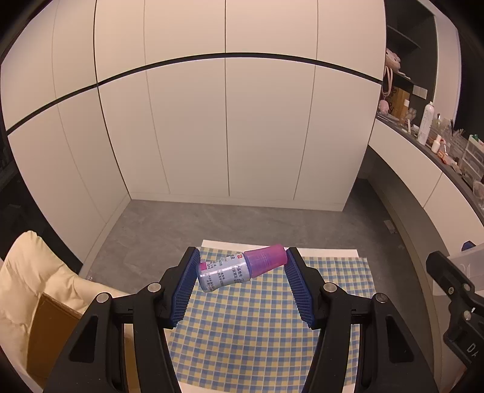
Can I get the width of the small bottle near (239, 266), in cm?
1.8 cm
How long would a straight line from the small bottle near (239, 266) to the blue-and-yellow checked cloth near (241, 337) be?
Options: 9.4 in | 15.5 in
15.5 in
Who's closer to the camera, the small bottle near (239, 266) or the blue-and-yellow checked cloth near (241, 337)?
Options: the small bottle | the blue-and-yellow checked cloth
the small bottle
